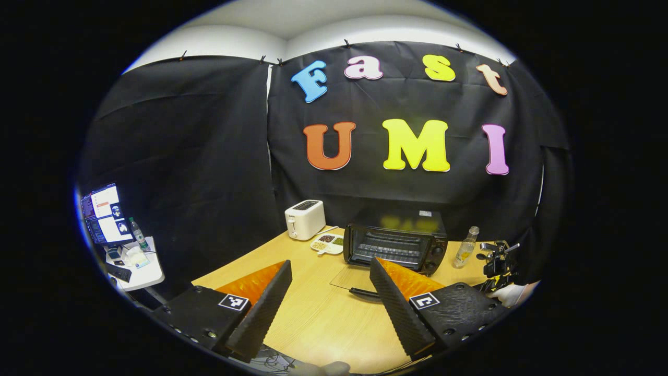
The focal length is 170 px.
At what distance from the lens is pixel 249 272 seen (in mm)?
468

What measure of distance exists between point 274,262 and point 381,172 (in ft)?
2.116

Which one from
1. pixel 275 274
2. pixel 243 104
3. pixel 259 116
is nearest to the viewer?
pixel 275 274

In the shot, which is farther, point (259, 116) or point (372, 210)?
point (259, 116)

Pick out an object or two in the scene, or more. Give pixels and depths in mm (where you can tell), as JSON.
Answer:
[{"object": "white toaster", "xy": [305, 219], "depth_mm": 667}, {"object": "divided snack dish", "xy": [327, 243], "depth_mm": 649}, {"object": "black electric oven", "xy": [396, 246], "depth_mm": 541}, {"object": "monitor", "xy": [104, 214]}]

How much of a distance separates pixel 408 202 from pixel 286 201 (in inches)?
27.66

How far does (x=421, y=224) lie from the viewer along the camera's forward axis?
1.470ft

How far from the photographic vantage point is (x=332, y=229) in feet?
2.603

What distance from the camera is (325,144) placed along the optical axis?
84.6 centimetres

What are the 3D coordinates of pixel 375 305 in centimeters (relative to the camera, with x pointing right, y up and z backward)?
(11.4, -34.5, -33.5)

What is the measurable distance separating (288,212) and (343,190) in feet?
1.036

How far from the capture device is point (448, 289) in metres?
0.065

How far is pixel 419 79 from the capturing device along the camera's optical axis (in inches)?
22.44

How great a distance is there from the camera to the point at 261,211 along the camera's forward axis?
916 mm

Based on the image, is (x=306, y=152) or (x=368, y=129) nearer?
(x=368, y=129)

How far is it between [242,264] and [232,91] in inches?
38.74

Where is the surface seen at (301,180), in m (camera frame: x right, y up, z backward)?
(-0.176, 0.068, -0.925)

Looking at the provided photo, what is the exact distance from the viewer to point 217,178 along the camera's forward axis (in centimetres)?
69.0
